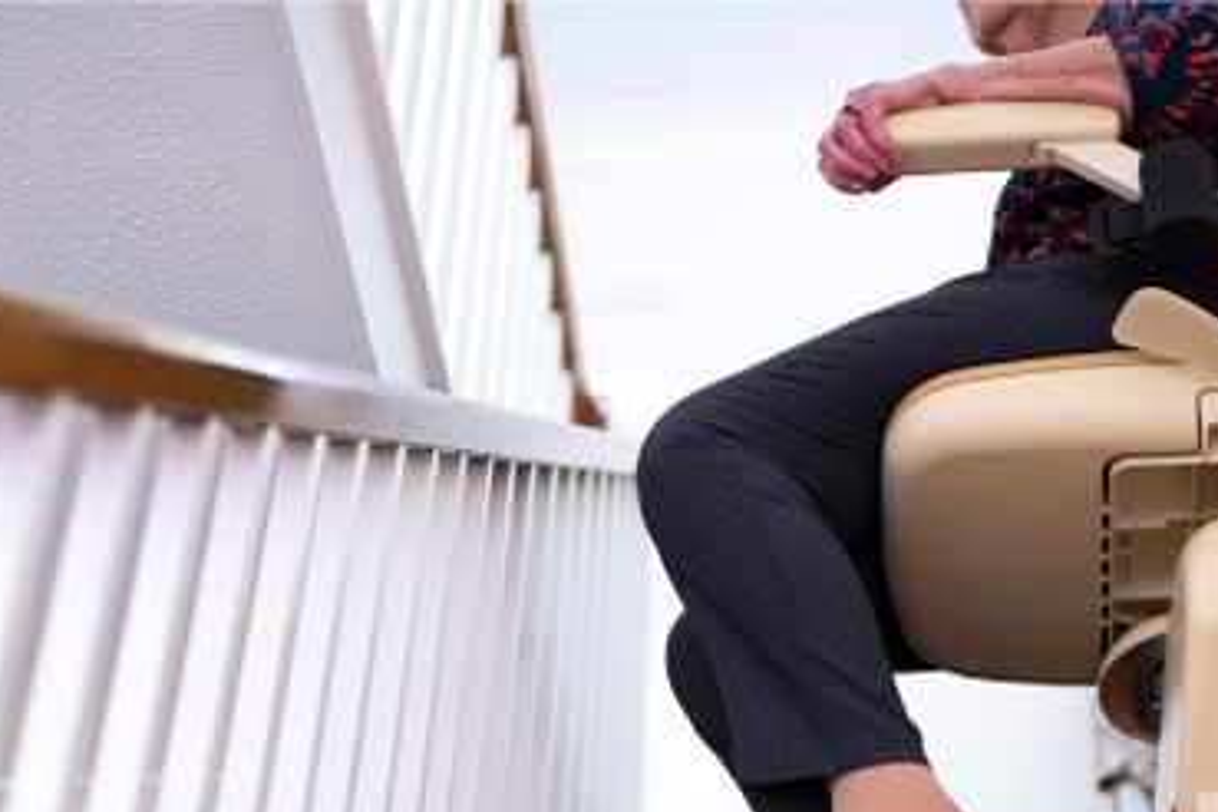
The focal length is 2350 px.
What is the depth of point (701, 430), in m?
2.25
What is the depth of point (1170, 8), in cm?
223.7
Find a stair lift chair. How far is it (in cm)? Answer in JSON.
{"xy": [1173, 645], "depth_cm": 213.2}
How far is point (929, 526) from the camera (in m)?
2.25
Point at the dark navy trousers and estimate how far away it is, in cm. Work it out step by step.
Location: (816, 519)
Opposite edges: (698, 731), (1028, 262)
Size in the image = √((1028 − 698)² + (731 − 262)²) = 573 px
True size ≈ 54.3 cm
Distance from the camera = focal length × true size / size in the image = 2350 × 54.3 / 573 = 222.7 cm
